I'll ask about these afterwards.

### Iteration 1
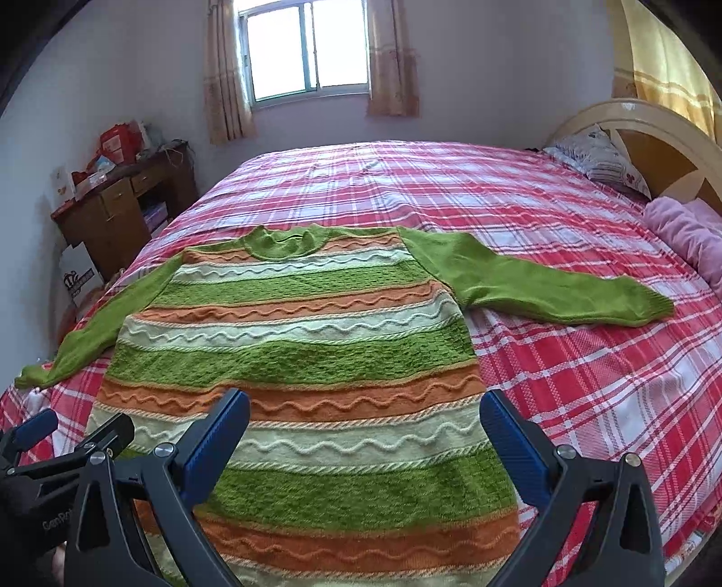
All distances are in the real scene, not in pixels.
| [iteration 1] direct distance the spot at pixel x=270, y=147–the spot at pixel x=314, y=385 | 89 inches |

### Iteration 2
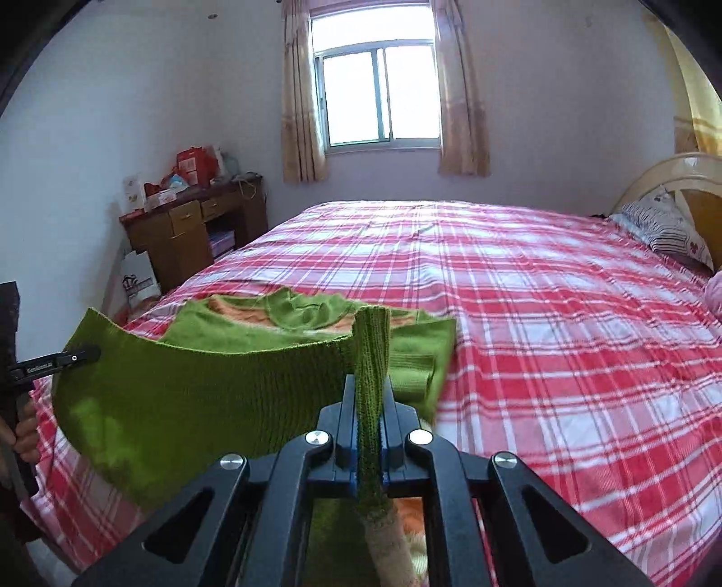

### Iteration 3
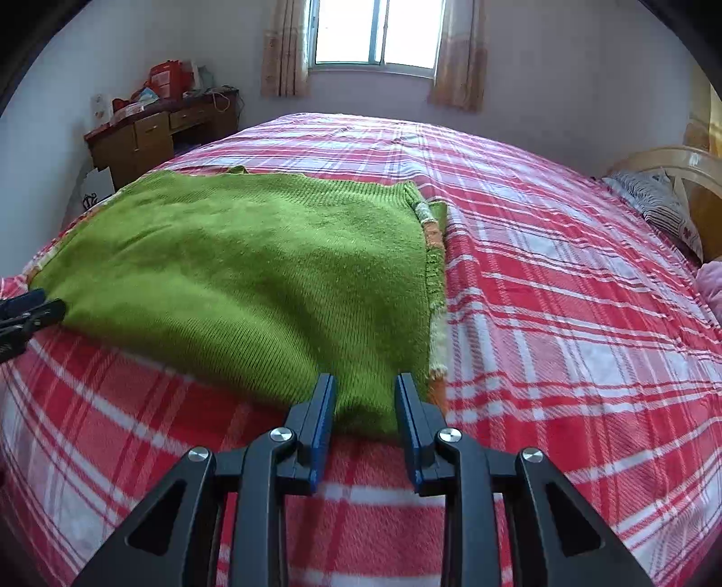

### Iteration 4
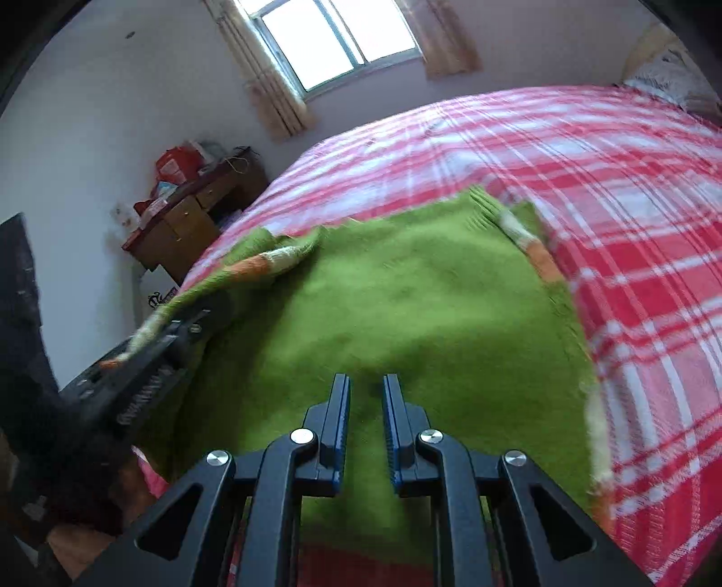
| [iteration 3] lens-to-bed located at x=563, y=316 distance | 7 inches |

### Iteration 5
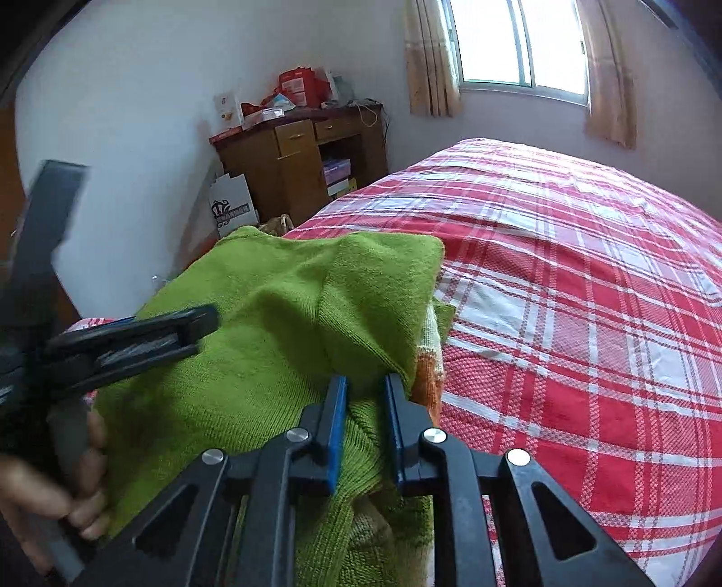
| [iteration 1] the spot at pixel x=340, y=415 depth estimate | 8 inches |
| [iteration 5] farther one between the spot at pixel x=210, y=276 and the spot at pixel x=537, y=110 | the spot at pixel x=537, y=110 |
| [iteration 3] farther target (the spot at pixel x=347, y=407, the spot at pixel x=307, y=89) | the spot at pixel x=307, y=89 |
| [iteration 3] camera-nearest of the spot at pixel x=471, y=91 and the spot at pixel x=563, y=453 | the spot at pixel x=563, y=453 |
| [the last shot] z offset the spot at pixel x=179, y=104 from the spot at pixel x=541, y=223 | 29 inches |
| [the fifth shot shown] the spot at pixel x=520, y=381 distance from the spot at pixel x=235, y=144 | 66 inches |
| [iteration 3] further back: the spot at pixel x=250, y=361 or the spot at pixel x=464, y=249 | the spot at pixel x=464, y=249 |
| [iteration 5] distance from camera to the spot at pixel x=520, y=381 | 5 inches |
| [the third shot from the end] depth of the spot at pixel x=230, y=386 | 5 inches |
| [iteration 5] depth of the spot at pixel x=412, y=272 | 5 inches |
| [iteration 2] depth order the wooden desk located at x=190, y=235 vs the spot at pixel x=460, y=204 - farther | the wooden desk located at x=190, y=235 |
